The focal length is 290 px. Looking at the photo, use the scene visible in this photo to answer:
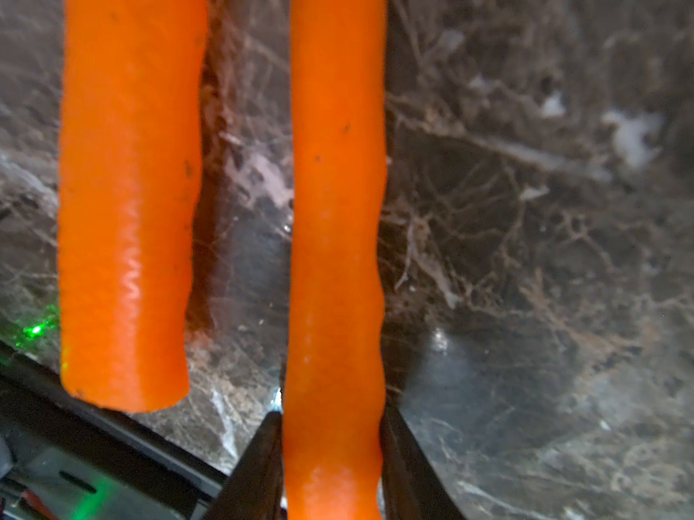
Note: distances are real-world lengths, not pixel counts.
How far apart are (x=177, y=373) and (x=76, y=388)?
0.075ft

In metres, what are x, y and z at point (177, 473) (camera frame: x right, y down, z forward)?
(-0.070, 0.082, 0.118)

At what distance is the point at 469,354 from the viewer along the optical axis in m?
0.084

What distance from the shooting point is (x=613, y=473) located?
9.8 cm

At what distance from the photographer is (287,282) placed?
7.9 cm

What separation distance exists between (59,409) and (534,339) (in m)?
0.166

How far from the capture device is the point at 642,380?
8.2cm

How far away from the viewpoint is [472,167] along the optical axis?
0.210ft

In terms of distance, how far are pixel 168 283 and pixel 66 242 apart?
0.071ft

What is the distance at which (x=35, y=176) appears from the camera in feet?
0.239

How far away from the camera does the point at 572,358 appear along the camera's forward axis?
8.2 cm

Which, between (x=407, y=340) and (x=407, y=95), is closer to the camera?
(x=407, y=95)

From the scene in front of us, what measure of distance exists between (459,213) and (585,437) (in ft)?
0.262

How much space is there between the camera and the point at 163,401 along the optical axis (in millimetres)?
74

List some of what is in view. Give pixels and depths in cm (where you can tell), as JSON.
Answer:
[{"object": "loose sickle", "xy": [129, 203], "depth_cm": 5.4}, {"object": "gripped sickle", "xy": [332, 225]}]

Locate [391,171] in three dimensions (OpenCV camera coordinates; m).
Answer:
(0.010, -0.018, 0.066)

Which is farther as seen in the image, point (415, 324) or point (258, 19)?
point (415, 324)
